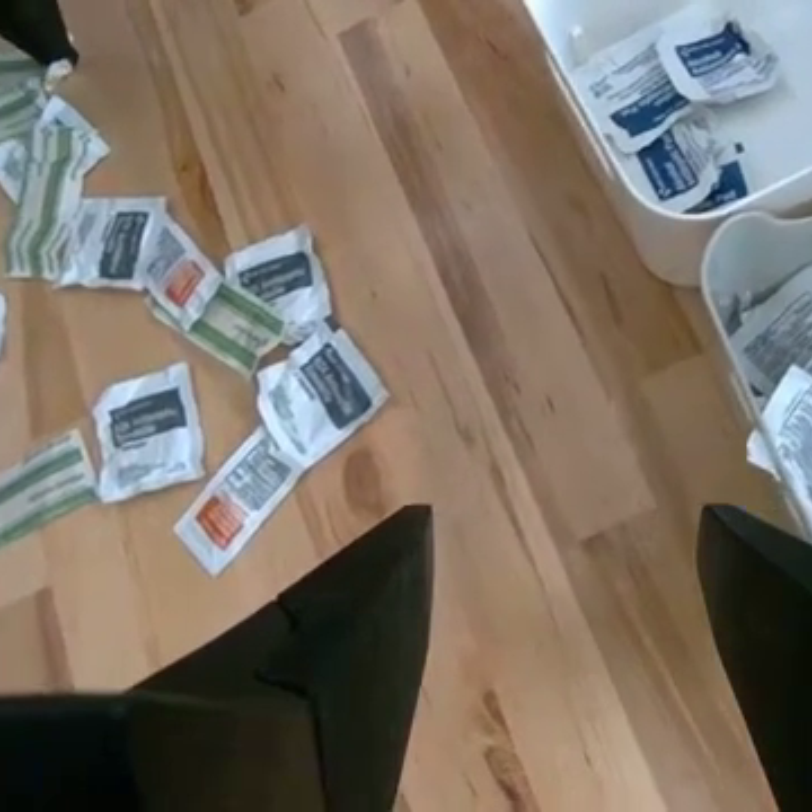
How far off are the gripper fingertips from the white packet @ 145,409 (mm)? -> roughly 291 mm
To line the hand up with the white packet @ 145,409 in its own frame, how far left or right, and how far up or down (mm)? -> You'd move 180 mm left and 65 mm down.
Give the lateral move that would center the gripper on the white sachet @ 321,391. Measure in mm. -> Approximately 93 mm left.
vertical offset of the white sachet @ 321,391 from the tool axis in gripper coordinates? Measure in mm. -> Move the gripper 51 mm down.
